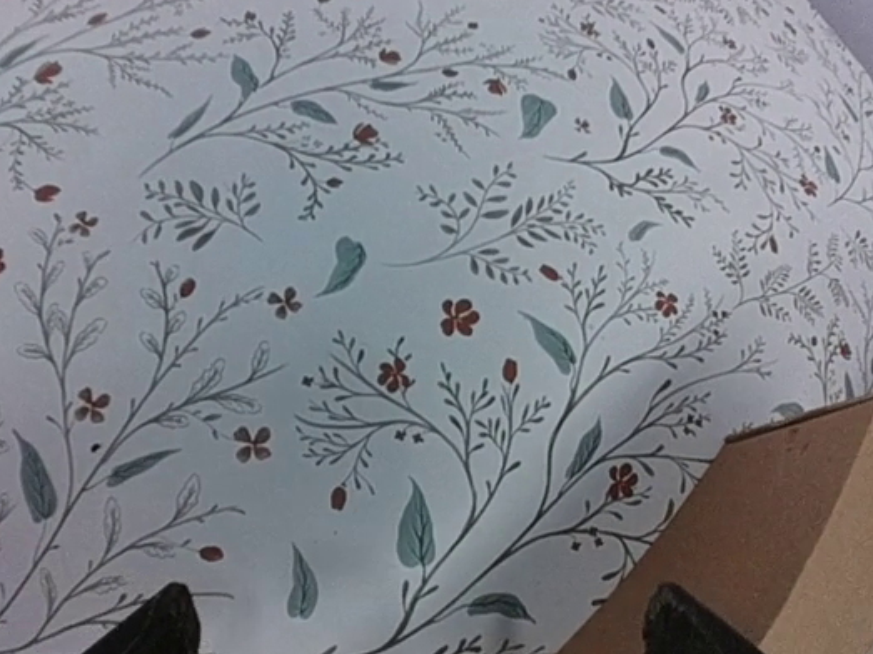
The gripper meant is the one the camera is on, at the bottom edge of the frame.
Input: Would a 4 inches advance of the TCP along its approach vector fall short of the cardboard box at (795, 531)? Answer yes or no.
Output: no
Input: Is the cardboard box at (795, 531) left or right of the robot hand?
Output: right
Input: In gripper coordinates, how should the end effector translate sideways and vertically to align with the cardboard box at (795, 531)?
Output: right: 4.5 inches; down: 1.1 inches
